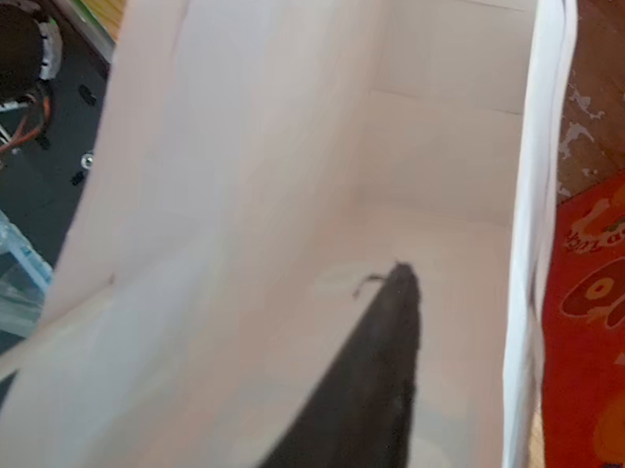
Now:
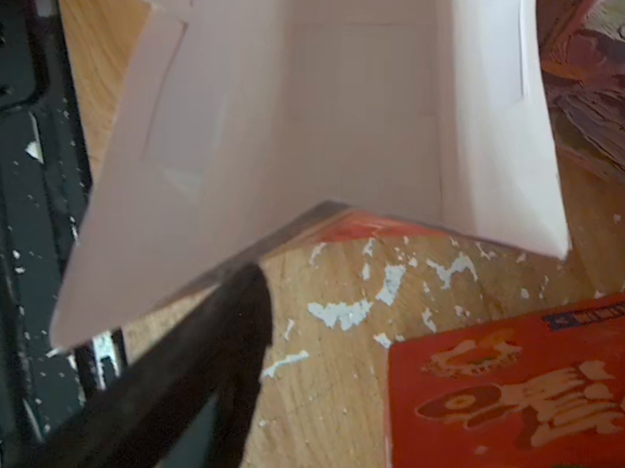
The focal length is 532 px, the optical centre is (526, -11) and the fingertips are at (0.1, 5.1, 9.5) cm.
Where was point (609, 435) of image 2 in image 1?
out of view
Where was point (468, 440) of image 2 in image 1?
[609, 346]
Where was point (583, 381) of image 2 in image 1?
out of view
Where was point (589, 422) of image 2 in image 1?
out of view
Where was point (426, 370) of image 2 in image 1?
[567, 246]
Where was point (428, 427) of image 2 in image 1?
[573, 330]
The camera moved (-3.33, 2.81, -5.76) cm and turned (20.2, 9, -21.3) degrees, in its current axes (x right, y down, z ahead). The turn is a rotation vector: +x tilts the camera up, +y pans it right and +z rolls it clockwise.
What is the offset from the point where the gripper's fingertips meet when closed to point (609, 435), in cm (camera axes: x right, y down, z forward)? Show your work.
Same point in image 1: out of view, so can't triangulate
Depth by eye: about 19.2 cm
Right of the camera: about 3.0 cm
Down from the camera: about 15.1 cm
From the fingertips = (right, down, depth) - fingertips = (3.0, 15.1, 19.2) - (0.1, 5.1, 9.5) = (2.9, 10.0, 9.7) cm
Would closing now pinch that exact spot? no
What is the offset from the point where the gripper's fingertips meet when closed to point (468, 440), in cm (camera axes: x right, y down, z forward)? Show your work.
Same point in image 1: (609, 346)
Lens distortion: small
Corrected for the turn = (609, 346) rotated by (-20.2, -9, 21.3) degrees = (305, 717)
Disparity in y = 717 - 440 = 277 px
Pixels from centre = 717 - (-11) = 728 px
Depth = (focal length * move down - pixels from centre * move ahead) / disparity = (532 * 2.81 - 728 * (-5.76)) / 277 = (1494.92 - (-4193.28)) / 277 = 5688.2 / 277 = 20.5 cm
Right of the camera: about -2.2 cm
Down from the camera: about 16.3 cm
From the fingertips = (right, down, depth) - fingertips = (-2.2, 16.3, 20.5) - (0.1, 5.1, 9.5) = (-2.3, 11.2, 11.0) cm
Would closing now pinch that exact spot? no
